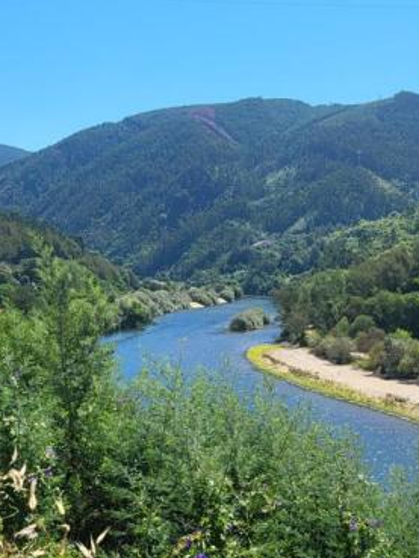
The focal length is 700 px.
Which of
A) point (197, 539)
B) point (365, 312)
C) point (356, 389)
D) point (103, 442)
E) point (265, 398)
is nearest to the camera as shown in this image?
point (197, 539)

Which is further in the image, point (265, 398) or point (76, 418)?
point (265, 398)

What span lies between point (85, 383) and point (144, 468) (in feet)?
4.21

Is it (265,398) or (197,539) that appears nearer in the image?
(197,539)

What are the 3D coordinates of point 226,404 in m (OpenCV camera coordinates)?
(0.23, 1.63, 8.93)

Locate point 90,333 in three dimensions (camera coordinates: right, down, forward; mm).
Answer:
(-1368, 673, 8407)

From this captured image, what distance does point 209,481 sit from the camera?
6113mm

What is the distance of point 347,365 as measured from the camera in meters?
64.6

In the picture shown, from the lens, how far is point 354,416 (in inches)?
1716

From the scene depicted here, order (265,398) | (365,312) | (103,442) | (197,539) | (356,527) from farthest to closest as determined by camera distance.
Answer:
(365,312), (265,398), (103,442), (356,527), (197,539)

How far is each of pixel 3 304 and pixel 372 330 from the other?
5710 centimetres

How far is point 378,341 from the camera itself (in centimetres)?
6480

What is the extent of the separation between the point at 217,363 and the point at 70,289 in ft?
154

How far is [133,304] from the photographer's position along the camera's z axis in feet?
229

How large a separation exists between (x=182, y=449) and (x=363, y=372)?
181ft

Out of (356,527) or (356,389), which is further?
(356,389)

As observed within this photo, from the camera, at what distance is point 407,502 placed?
860 cm

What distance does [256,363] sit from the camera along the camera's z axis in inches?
2460

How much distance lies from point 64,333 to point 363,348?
198 feet

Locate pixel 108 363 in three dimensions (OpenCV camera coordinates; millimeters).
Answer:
(-1169, 1032, 8422)

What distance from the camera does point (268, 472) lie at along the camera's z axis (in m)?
7.64

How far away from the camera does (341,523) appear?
6312 millimetres

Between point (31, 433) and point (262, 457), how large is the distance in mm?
3087
